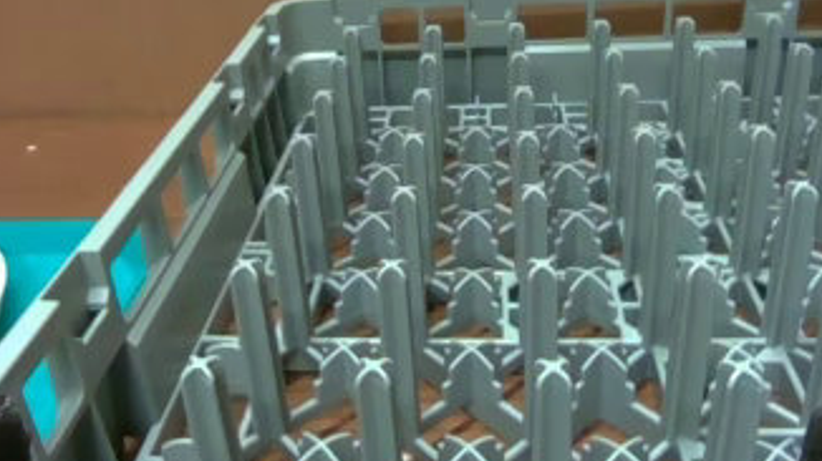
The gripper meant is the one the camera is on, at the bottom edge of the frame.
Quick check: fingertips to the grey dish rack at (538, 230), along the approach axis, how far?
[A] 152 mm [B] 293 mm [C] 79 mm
[B] 293 mm
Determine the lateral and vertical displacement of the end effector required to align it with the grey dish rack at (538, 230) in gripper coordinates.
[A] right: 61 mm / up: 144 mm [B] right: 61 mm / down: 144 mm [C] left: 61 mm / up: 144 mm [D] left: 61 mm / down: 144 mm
[B] right: 61 mm / down: 144 mm
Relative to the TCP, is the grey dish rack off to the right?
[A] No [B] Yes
[B] Yes
